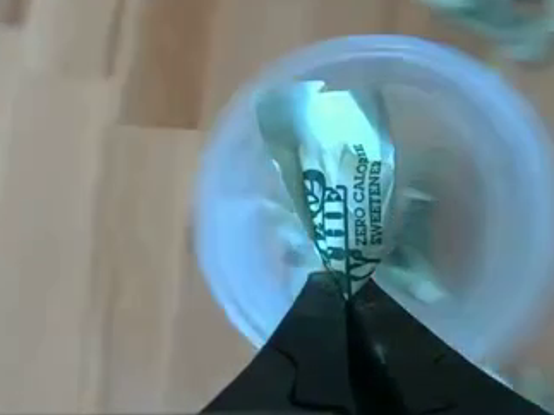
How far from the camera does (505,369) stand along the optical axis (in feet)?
0.764

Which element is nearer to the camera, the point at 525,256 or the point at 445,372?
the point at 445,372

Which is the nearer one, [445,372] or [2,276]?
[445,372]

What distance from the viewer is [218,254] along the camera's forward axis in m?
0.164

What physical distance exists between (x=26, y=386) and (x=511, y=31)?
27.1 centimetres

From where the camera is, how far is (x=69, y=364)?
0.817ft

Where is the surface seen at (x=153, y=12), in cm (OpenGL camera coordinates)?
(-5.9, 9.4, -27.1)

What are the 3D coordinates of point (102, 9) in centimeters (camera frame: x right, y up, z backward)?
(-8.5, 9.6, -27.3)

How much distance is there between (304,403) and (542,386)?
20.9cm

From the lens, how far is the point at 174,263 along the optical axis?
25.2cm

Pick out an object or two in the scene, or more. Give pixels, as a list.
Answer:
- sachet (343, 261)
- cup (499, 223)

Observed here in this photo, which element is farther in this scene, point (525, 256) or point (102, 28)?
point (102, 28)

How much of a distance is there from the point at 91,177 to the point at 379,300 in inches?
7.79

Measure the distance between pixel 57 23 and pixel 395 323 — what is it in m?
0.252

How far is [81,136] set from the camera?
265 millimetres

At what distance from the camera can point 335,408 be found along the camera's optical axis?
60 millimetres

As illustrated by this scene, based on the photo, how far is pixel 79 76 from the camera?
0.269 m

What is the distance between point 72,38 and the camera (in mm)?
273
